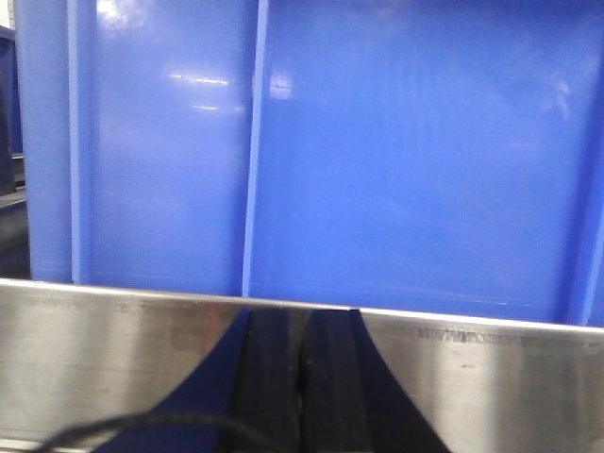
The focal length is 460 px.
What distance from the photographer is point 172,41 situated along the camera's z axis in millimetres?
183

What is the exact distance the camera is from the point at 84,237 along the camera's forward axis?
0.658 feet

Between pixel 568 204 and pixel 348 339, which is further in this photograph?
pixel 568 204

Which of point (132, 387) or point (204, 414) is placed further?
point (132, 387)

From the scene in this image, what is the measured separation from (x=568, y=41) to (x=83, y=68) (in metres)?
0.199

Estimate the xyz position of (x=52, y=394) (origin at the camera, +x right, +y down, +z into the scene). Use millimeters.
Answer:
(-103, 81, 201)

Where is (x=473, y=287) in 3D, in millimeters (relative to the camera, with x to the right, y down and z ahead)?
(81, 36, 209)

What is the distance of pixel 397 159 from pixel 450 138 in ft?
0.077

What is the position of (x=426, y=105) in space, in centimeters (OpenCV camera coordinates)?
(5.5, -4.1, 19.0)

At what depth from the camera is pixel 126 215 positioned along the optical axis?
20.2cm

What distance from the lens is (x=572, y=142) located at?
7.99 inches

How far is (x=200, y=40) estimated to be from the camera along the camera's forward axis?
18.3cm

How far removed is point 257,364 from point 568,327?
0.174 m

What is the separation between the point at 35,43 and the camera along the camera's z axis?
0.186 m

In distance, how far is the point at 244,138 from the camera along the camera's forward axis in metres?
0.196

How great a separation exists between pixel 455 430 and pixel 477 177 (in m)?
0.110

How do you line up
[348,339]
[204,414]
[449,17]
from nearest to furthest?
[204,414], [348,339], [449,17]

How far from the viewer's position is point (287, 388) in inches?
3.02

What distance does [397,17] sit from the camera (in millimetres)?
184

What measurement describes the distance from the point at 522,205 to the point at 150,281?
166 millimetres

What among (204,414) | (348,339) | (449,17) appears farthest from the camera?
(449,17)

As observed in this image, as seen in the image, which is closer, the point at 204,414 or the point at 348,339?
the point at 204,414

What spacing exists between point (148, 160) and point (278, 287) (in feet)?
0.260
